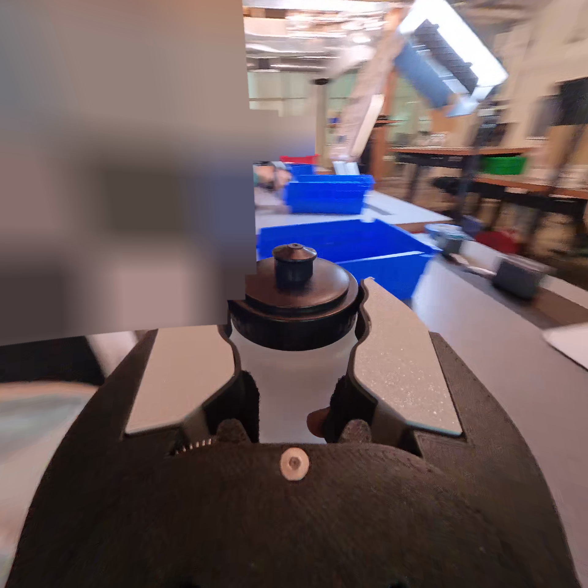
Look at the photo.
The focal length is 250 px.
How far off is point 288,195 from whoever took this picture in centimetres? Leave out the unit. Answer: 86.2
Depth estimate for point 580,302, please. Use centimetres. Leave out the unit. Answer: 45.1
Which is nearer to us in this shot, point 39,446 or point 270,367? Answer: point 39,446
From this vantage point, how far off is point 275,213 in centimetres? Leave out the unit. Answer: 90.3
Camera-to-point 82,486 range in centimetres? Leave out the unit. Answer: 5.0
Can you tell how far point 254,362 is from the camera in centimetres? Leave out the unit. Answer: 34.0
Report the point-to-point distance between point 270,367 and point 254,362. Use centimetres. Leave out the unit. Answer: 2.3
